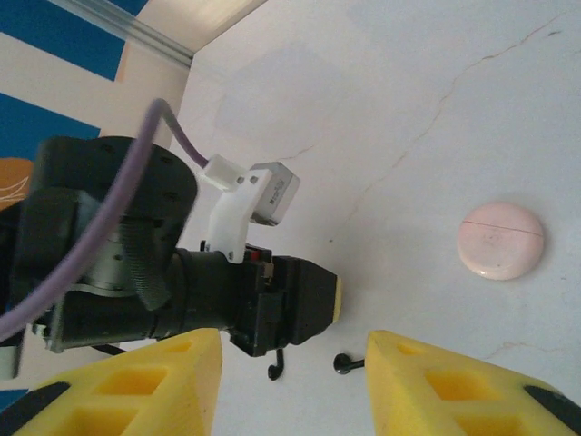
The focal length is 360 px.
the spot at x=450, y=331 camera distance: 24.8 cm
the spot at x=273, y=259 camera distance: 24.7 cm
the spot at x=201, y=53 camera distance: 77.0 cm
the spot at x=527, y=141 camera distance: 23.9 cm
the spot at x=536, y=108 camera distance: 24.0 cm
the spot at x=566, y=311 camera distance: 20.3 cm
